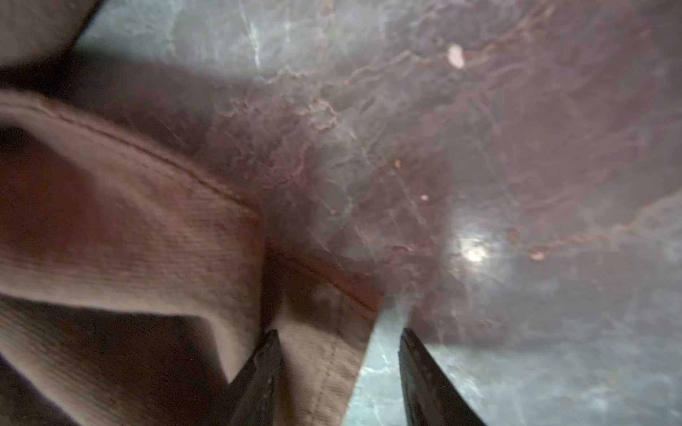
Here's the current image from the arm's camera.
(1) Guess how far the surface at 293,293 is from the lens. Answer in inches. Roughly is fine.
Solution: Approximately 4in
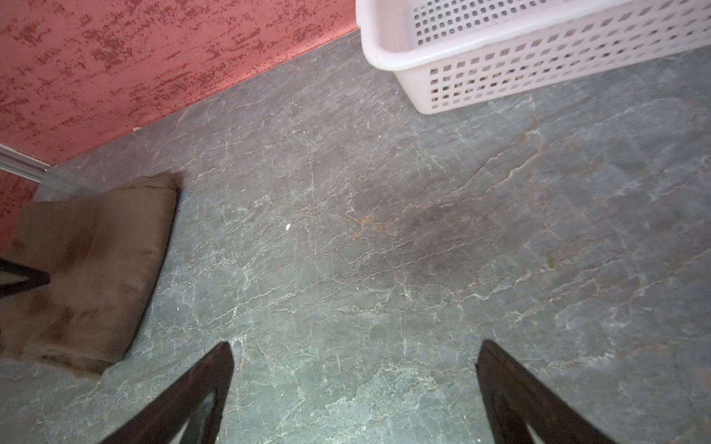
(2) Guess how far the surface at 529,19 is from the lens. Answer in inches. Roughly is fine.
Solution: Approximately 6in
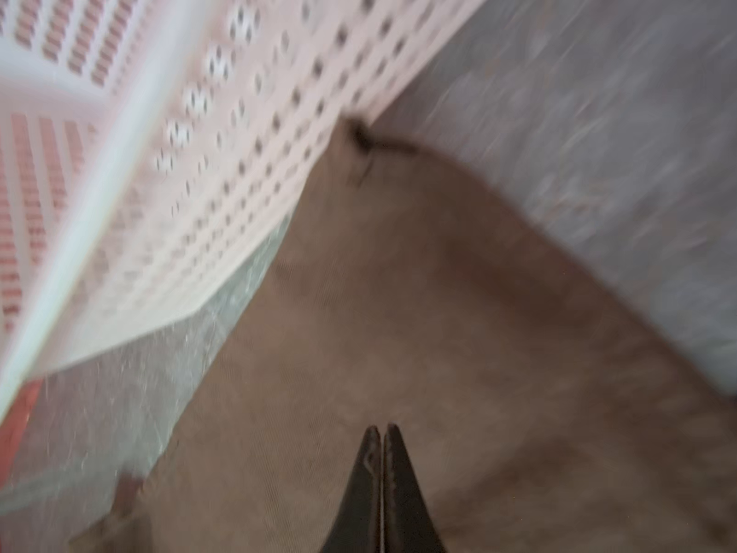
(3) Guess how far the surface at 446,487 is from the lens. Answer in inches. Roughly is fine.
Solution: Approximately 5in
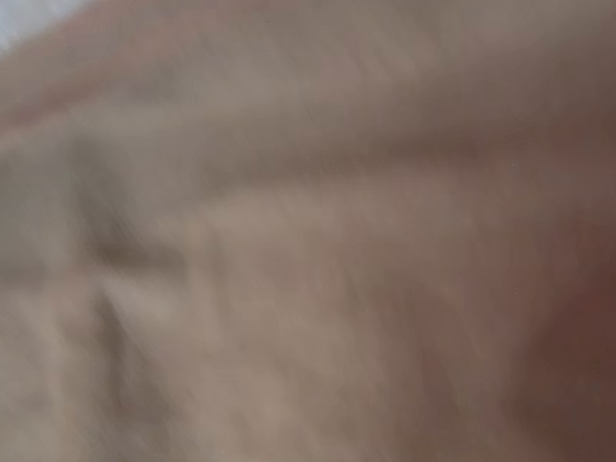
(4) Guess how far the surface at 83,361 is from the lens. Answer in inches. Roughly is fine.
Solution: Approximately 7in
